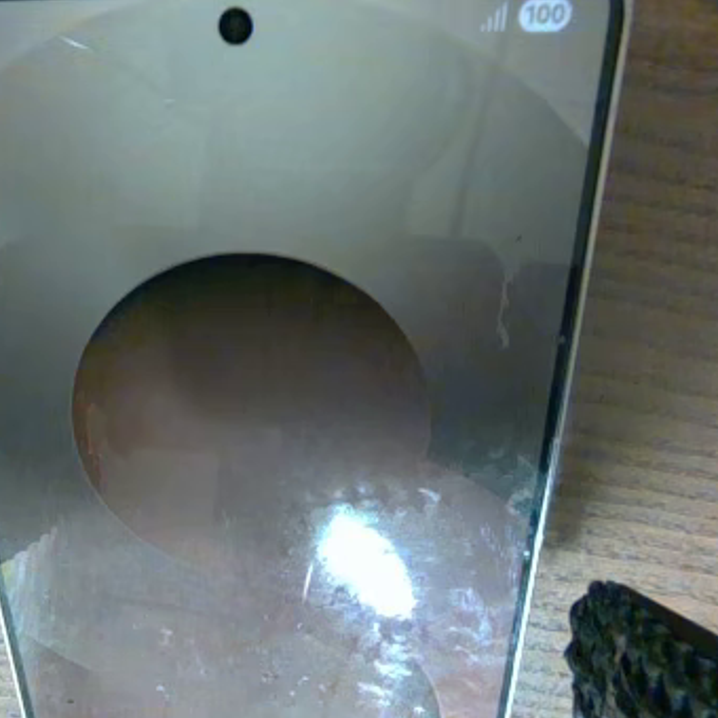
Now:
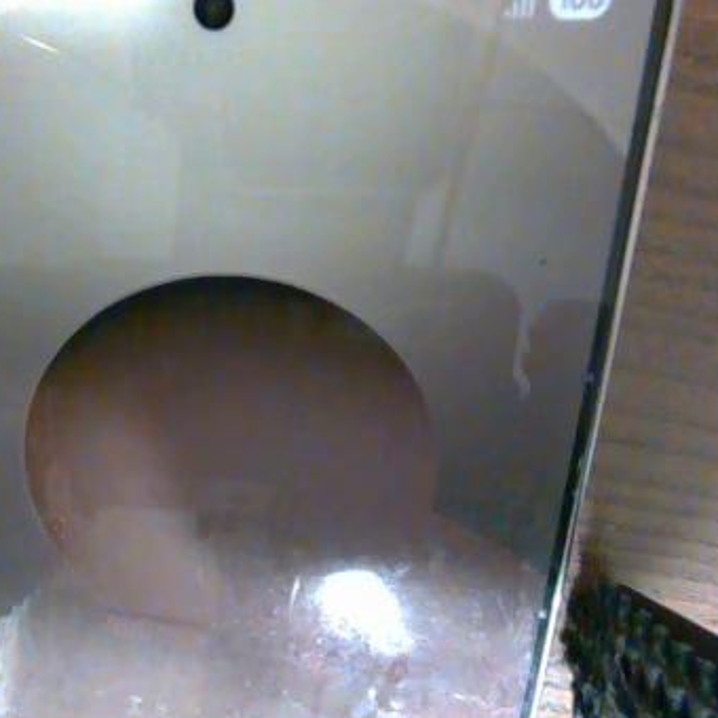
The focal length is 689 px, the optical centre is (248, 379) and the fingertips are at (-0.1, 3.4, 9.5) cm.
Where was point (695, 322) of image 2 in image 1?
[660, 292]
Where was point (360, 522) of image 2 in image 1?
[363, 469]
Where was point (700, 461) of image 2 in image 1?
[669, 419]
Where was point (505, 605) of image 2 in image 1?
[493, 544]
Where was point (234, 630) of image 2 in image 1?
[254, 567]
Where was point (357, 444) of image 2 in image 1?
[362, 403]
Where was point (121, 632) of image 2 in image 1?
[152, 567]
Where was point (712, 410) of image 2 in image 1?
[680, 372]
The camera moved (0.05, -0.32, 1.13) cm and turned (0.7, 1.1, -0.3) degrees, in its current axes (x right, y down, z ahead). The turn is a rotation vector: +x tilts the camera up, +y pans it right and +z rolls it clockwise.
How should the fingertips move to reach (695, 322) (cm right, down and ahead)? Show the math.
Same point in image 1: (660, 292)
Lens distortion: small
Corrected for the turn = (660, 292) rotated by (-0.7, -1.1, 0.3) degrees = (642, 304)
Parallax in x = 642 - 695 = -53 px
Pixels from centre = 642 - 248 = 394 px
Depth = (focal length × move right - pixels from centre × move ahead) / parallax = (689 × 0.05 - 394 × 1.13) / (-53) = (34.45 - 445.22) / (-53) = -410.77 / (-53) = 7.8 cm
Right of the camera = (x - centre x) × depth / focal length = (695 - 248) × 7.8 / 689 = 5.1 cm
Down from the camera = (y - centre y) × depth / focal length = (322 - 379) × 7.8 / 689 = -0.6 cm
Offset = (right, down, depth) - fingertips = (5.1, -0.6, 7.8) - (-0.1, 3.4, 9.5) = (5.2, -4.0, -1.7) cm
Would closing now pinch that exact spot? no
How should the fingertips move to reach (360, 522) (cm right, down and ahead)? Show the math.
Same point in image 1: (363, 469)
Lens distortion: small
Corrected for the turn = (363, 469) rotated by (-0.7, -1.1, 0.3) degrees = (349, 478)
Parallax in y = 478 - 522 = -44 px
Pixels from centre = 478 - 379 = 99 px
Depth = (focal length × move down - pixels from centre × move ahead) / parallax = (689 × (-0.32) - 99 × 1.13) / (-44) = (-220.48 - 111.87) / (-44) = -332.35 / (-44) = 7.6 cm
Right of the camera = (x - centre x) × depth / focal length = (360 - 248) × 7.6 / 689 = 1.2 cm
Down from the camera = (y - centre y) × depth / focal length = (522 - 379) × 7.6 / 689 = 1.6 cm
Offset = (right, down, depth) - fingertips = (1.2, 1.6, 7.6) - (-0.1, 3.4, 9.5) = (1.3, -1.8, -1.9) cm
Would closing now pinch that exact spot? no
